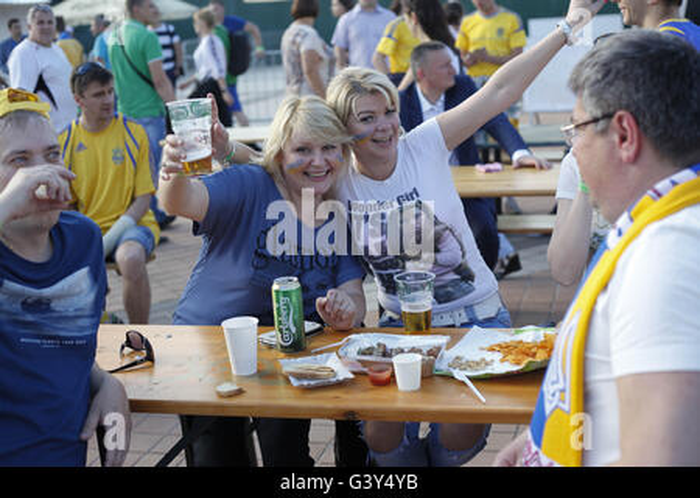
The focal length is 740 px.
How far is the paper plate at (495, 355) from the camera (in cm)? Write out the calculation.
Endpoints: (442, 354), (551, 352)
Real size ~ 31.2 cm
Size in pixels = sqrt((551 - 442)**2 + (354 - 352)**2) = 109 px
Distance = focal length * real size / size in pixels = 740 * 31.2 / 109 = 211.8 cm
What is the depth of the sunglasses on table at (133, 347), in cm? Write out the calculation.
Endpoints: (109, 372), (148, 338)
Real size ~ 16.1 cm
Size in pixels = sqrt((148 - 109)**2 + (372 - 338)**2) = 52 px
Distance = focal length * real size / size in pixels = 740 * 16.1 / 52 = 229.1 cm
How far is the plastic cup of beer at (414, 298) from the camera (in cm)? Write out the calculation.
Endpoints: (414, 271), (414, 333)
Real size ~ 19.2 cm
Size in pixels = 333 - 271 = 62 px
Distance = focal length * real size / size in pixels = 740 * 19.2 / 62 = 229.2 cm
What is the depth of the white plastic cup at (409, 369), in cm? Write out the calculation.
Endpoints: (407, 352), (407, 392)
Real size ~ 10.1 cm
Size in pixels = 392 - 352 = 40 px
Distance = focal length * real size / size in pixels = 740 * 10.1 / 40 = 186.8 cm
